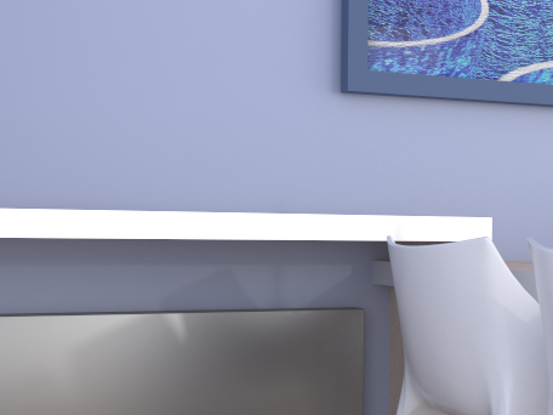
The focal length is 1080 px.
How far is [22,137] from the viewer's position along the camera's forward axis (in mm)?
2759

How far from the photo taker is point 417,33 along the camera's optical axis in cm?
308

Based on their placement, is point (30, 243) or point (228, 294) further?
point (228, 294)

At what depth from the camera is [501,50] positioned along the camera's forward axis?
10.4 ft

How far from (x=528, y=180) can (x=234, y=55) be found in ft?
3.28

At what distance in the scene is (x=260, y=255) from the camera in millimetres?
2974

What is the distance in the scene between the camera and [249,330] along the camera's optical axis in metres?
2.87

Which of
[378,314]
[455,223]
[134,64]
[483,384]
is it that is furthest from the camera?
[378,314]

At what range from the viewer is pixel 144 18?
2.87 meters

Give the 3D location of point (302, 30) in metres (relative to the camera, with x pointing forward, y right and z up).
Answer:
(3.03, 0.07, 0.50)

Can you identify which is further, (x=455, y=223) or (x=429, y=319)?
(x=455, y=223)

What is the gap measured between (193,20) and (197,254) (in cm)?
63

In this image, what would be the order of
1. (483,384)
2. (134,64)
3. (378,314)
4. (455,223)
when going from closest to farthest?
(483,384), (455,223), (134,64), (378,314)

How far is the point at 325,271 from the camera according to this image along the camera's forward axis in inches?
120

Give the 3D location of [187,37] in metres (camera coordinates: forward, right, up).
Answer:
(2.91, -0.24, 0.46)

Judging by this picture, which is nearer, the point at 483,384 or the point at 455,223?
the point at 483,384

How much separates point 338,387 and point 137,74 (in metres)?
1.01

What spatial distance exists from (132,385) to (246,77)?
88cm

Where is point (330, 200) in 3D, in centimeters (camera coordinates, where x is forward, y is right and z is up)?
(305, 15, 2)

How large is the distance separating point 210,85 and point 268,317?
65cm

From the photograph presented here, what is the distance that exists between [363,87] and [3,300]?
1122 mm

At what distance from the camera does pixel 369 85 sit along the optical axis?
119 inches

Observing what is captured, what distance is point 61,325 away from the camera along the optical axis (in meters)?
2.71
